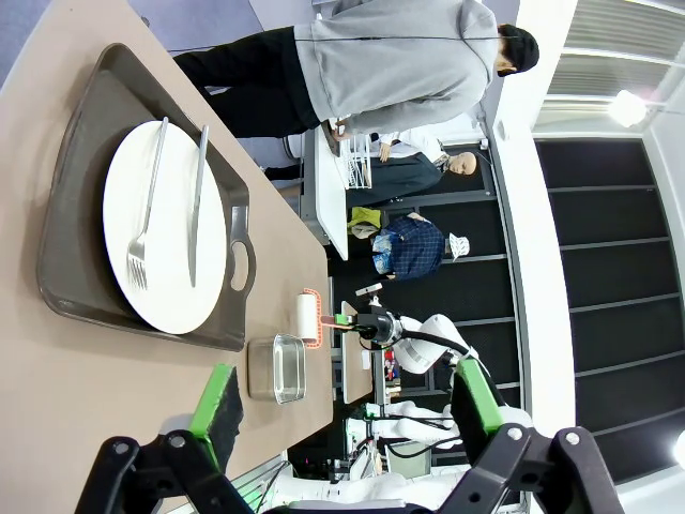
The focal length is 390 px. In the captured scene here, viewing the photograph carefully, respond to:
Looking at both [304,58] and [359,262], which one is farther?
[359,262]

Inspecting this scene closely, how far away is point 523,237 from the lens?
3.732 metres

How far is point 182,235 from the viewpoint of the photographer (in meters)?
0.468

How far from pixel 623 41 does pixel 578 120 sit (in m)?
1.387

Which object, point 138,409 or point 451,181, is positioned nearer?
point 138,409

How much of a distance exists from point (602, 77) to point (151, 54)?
4.234m

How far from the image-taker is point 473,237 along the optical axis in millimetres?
4196

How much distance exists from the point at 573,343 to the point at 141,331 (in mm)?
3949

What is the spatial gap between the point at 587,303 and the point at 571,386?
845 millimetres

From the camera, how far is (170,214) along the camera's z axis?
1.449 ft

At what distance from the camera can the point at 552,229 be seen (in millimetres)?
3665

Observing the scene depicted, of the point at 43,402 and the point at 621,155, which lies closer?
the point at 43,402

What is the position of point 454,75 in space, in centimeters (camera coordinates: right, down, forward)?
(33.0, -54.8, 101.7)

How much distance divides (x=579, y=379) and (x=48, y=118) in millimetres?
4147

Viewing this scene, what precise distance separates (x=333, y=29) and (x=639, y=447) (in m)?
4.417

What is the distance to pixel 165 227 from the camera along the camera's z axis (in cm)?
43.1

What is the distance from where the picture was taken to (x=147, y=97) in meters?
0.391

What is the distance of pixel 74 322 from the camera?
11.53 inches

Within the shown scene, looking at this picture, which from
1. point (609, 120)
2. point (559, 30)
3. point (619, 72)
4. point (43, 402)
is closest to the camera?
point (43, 402)

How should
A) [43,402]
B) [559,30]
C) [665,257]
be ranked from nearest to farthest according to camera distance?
[43,402]
[559,30]
[665,257]

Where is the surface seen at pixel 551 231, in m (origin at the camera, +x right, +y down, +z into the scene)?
(2.200, -0.324, 3.662)

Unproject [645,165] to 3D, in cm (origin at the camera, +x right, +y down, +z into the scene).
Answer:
(360.9, -115.4, 350.3)

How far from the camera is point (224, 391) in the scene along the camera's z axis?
12.6 centimetres
